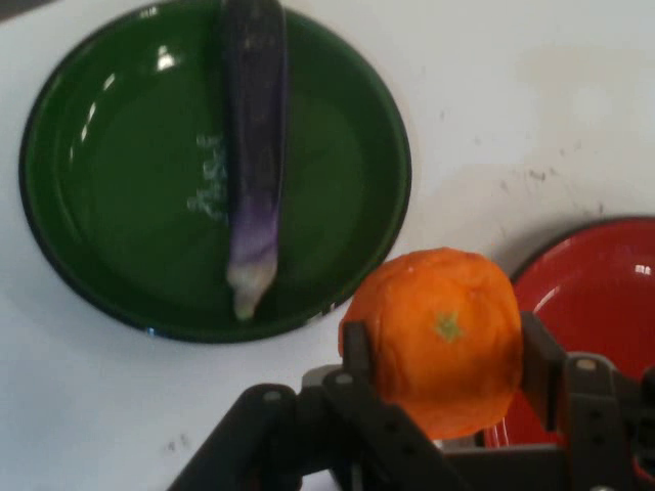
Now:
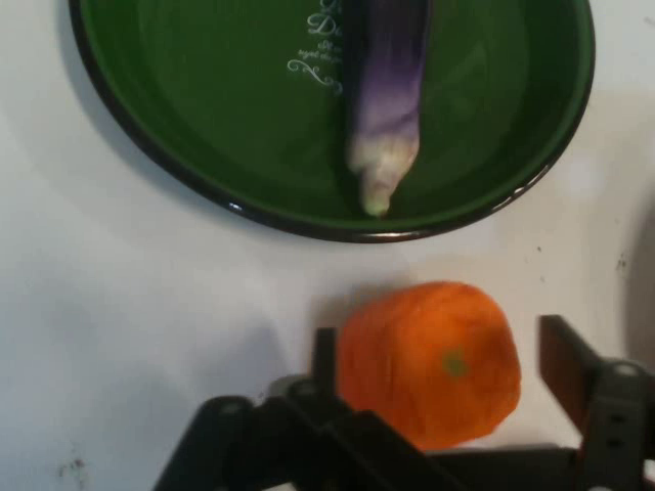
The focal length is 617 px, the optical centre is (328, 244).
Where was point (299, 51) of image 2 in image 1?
[196, 190]
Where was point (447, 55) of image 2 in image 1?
[308, 187]
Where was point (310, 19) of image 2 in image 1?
[205, 165]
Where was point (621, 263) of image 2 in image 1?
hidden
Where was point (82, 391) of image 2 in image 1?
[43, 454]
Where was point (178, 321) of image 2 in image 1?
[107, 402]
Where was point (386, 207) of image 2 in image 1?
[251, 314]
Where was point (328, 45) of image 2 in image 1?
[218, 185]
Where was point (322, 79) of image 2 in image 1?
[214, 212]
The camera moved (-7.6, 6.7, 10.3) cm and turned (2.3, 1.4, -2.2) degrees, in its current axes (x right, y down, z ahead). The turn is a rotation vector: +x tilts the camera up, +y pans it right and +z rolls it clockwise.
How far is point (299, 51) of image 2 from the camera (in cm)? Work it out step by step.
Match in image 1: (196, 190)
Lens distortion: small
Without the rotation = (196, 190) rotated by (-2.3, -1.4, 2.2) degrees = (182, 209)
Shift in y = 209 - 51 = 158 px
Pixels from centre = 209 - 244 = -35 px
Depth = (focal length · move down - pixels from centre · move ahead) / shift = (617 · 6.7 - (-35) · 10.3) / 158 = (4133.9 - (-360.5)) / 158 = 4494.4 / 158 = 28.4 cm
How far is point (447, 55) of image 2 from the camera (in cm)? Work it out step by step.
Match in image 1: (308, 187)
Lens distortion: small
Without the rotation = (308, 187) rotated by (-2.3, -1.4, 2.2) degrees = (295, 211)
Shift in y = 211 - 55 = 156 px
Pixels from centre = 211 - 244 = -33 px
Depth = (focal length · move down - pixels from centre · move ahead) / shift = (617 · 6.7 - (-33) · 10.3) / 156 = (4133.9 - (-339.9)) / 156 = 4473.8 / 156 = 28.7 cm
